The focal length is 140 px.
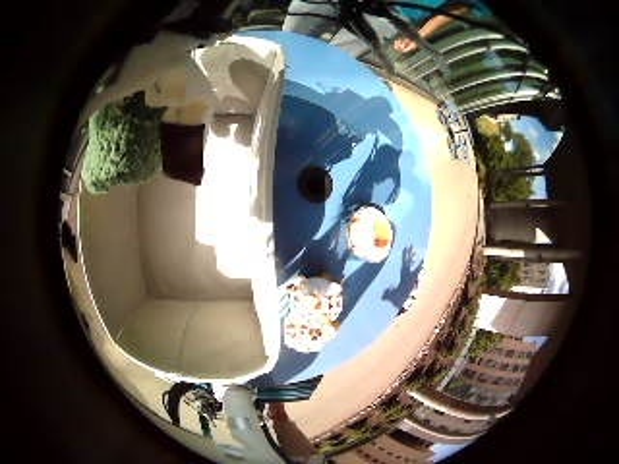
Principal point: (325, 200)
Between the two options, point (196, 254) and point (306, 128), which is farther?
point (306, 128)

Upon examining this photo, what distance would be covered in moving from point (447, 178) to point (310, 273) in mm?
3712

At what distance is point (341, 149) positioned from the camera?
31.7 cm

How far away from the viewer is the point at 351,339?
1.098ft

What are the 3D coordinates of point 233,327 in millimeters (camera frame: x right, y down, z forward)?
(-117, 147, 136)

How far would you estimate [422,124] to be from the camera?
7.028 ft

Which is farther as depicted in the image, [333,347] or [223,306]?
[333,347]

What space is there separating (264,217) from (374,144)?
1.247 feet

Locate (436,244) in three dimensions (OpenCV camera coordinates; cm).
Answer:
(200.7, 55.0, 215.9)

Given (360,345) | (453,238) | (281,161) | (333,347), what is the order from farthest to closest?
1. (453,238)
2. (360,345)
3. (333,347)
4. (281,161)

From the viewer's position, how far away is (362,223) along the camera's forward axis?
273mm

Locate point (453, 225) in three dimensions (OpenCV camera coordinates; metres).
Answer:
(3.027, 0.268, 2.661)

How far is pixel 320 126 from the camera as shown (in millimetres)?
292

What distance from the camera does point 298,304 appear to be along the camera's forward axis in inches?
8.37

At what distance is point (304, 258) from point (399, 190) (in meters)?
0.345

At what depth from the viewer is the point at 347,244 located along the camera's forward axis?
32.3 centimetres

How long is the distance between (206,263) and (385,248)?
0.341m

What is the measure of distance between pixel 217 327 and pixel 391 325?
2346 millimetres

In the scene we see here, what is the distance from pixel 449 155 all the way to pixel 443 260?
2.585 m

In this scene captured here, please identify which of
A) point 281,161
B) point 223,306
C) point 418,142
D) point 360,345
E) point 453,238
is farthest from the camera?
point 453,238

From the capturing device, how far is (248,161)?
0.217m

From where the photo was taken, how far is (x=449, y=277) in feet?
8.821

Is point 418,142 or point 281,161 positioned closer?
point 281,161
